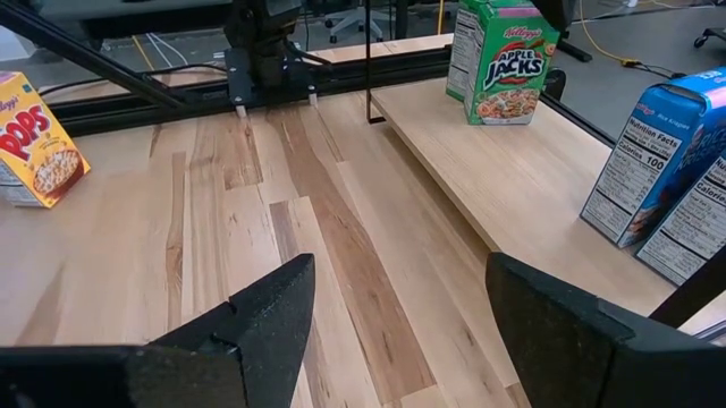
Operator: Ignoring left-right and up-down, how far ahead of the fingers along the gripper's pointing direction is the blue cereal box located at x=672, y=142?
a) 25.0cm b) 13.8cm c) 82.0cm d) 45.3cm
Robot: b
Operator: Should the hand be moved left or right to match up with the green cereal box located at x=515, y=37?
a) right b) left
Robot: a
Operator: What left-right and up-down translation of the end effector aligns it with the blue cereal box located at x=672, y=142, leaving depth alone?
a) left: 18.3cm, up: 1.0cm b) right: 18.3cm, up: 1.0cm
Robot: b
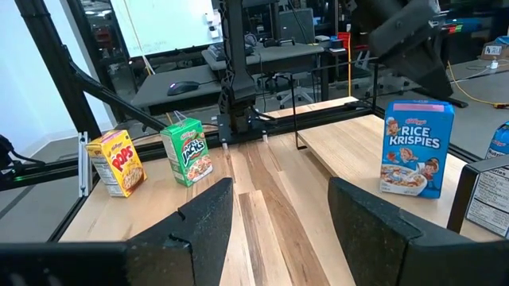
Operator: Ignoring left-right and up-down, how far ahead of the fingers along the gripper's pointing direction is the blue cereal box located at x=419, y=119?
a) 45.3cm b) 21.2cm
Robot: b
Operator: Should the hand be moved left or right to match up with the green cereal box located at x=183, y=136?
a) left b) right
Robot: a
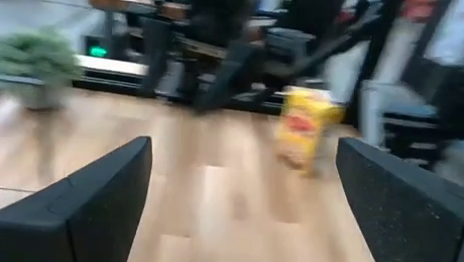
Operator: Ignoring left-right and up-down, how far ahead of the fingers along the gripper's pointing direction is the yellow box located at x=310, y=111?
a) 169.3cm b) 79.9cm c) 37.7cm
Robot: c
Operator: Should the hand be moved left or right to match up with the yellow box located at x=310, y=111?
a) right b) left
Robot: a
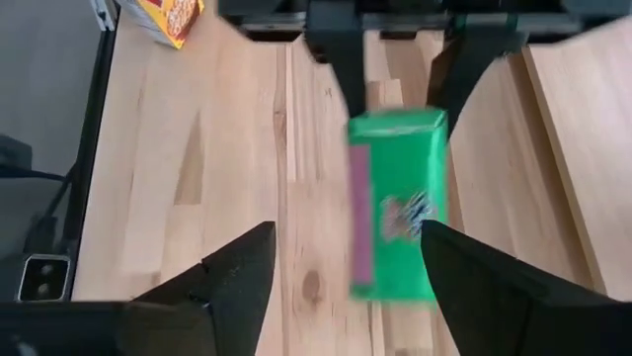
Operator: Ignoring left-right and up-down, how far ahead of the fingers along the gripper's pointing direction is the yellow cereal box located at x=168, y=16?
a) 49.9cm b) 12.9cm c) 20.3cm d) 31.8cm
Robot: d
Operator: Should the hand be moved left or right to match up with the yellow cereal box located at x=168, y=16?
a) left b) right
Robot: a
